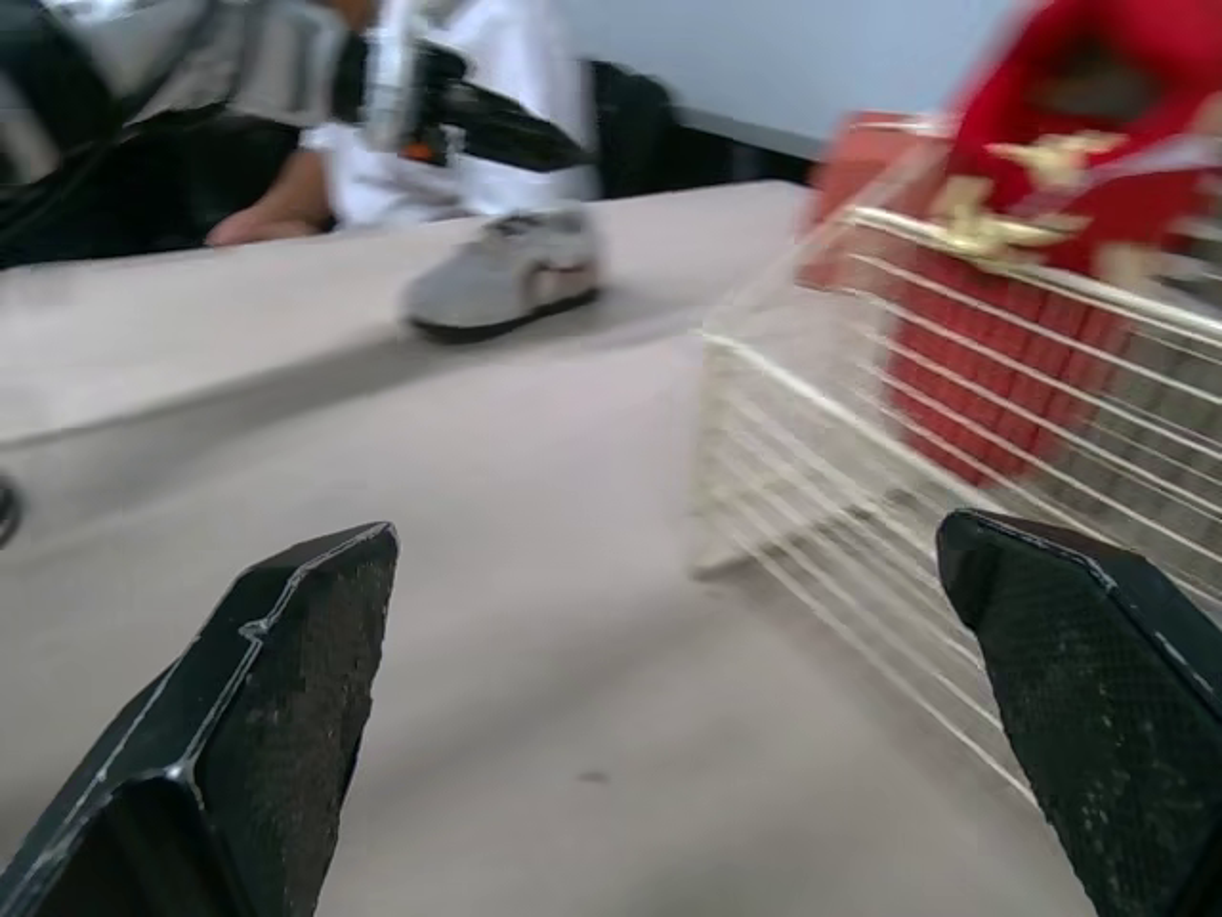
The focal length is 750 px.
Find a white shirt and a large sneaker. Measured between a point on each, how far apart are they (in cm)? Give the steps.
White shirt: pixel (510, 42), depth ~ 79.1 cm
Large sneaker: pixel (527, 268), depth ~ 46.9 cm
Difference across the image ~ 33.3 cm
Depth difference = 79.1 - 46.9 = 32.2 cm
Total distance = sqrt(difference across the image**2 + depth difference**2) = sqrt(33.3**2 + 32.2**2) = 46.3 cm
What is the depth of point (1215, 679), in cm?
6.0
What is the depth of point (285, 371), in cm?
42.9
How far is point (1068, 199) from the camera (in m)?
0.19
